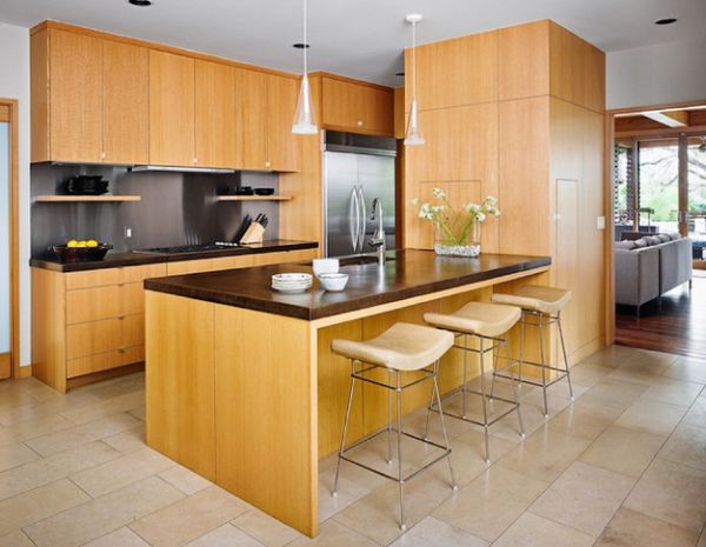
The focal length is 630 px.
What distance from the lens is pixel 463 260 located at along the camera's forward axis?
4.19 meters

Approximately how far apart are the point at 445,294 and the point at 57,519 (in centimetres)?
201

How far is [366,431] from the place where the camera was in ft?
11.3

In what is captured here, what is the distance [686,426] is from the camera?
11.7 feet

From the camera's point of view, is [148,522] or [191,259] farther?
[191,259]

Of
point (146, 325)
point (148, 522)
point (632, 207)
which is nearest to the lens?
point (148, 522)

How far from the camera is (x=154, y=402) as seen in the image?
10.6 feet

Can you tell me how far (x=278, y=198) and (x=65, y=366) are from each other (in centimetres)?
263

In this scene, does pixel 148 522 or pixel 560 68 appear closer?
pixel 148 522

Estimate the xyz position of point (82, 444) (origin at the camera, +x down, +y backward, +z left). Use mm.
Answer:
(919, -3402, 1454)

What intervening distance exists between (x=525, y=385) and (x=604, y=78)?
2772mm

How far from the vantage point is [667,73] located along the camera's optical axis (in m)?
5.13

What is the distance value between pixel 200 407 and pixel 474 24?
10.5 feet

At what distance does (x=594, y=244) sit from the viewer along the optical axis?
5.37m

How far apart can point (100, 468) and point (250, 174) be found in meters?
3.65

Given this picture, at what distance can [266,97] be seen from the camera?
5.87 metres

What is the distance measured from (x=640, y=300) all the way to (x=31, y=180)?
5.90m

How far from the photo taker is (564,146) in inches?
184

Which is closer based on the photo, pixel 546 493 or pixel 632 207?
pixel 546 493

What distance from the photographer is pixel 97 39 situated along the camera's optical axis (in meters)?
4.60

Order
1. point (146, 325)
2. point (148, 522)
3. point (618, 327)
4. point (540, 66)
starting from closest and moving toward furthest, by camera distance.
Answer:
point (148, 522)
point (146, 325)
point (540, 66)
point (618, 327)

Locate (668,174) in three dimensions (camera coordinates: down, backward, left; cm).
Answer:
(-174, -1116, -558)

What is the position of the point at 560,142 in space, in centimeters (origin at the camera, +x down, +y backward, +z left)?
(-95, -461, -151)
